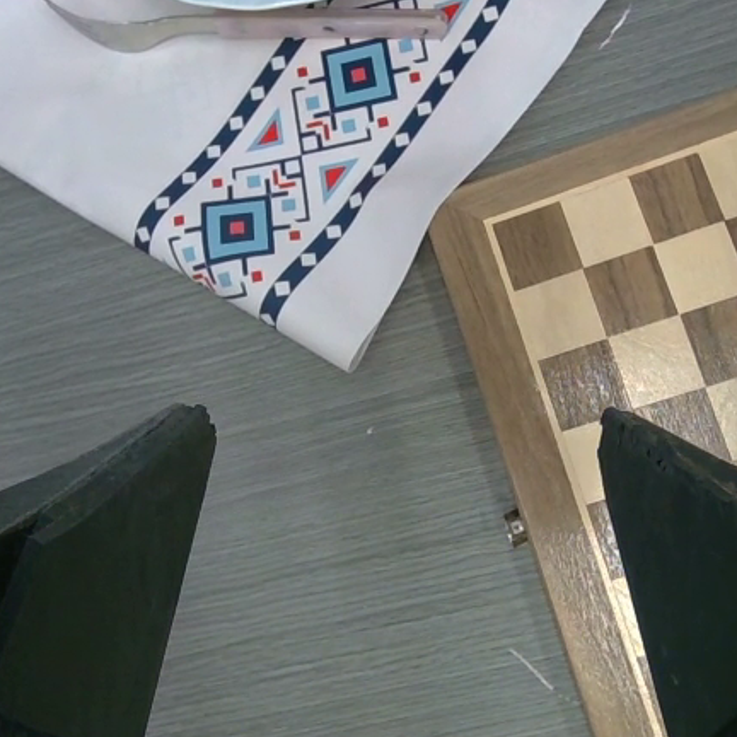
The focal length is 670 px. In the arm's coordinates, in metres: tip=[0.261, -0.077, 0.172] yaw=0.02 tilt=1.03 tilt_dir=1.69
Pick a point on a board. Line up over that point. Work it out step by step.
Board: at (734, 268)
Where the gripper would land: (466, 430)
Error right in the image ≈ 0.111 m
Error up in the image ≈ 0.063 m
Image right, in the arm's axes = (cos(yaw), sin(yaw)) = (cos(0.02), sin(0.02)) = (1.000, 0.020)
Image up, in the arm's axes = (-sin(yaw), cos(yaw)) = (-0.020, 1.000)
Move = error right × image right + error up × image up = 0.111 × (1.000, 0.020) + 0.063 × (-0.020, 1.000) = (0.110, 0.065) m
Target = tip + move = (0.261, -0.077) + (0.110, 0.065) = (0.371, -0.012) m
Length of the move = √(0.110² + 0.065²) = 0.128 m
Lined up before the move (within 0.02 m)? 0.128 ≥ 0.02, so no
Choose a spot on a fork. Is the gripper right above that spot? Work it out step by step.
Fork: at (420, 24)
Where the gripper would land: (466, 430)
Error right in the image ≈ -0.017 m
Error up in the image ≈ 0.190 m
Image right, in the arm's axes = (cos(yaw), sin(yaw)) = (cos(0.02), sin(0.02)) = (1.000, 0.020)
Image up, in the arm's axes = (-sin(yaw), cos(yaw)) = (-0.020, 1.000)
Move = error right × image right + error up × image up = -0.017 × (1.000, 0.020) + 0.190 × (-0.020, 1.000) = (-0.021, 0.190) m
Target = tip + move = (0.261, -0.077) + (-0.021, 0.190) = (0.240, 0.113) m
Length of the move = √((-0.021)² + 0.190²) = 0.191 m
Lined up (within 0.02 m)? 0.191 ≥ 0.02, so no
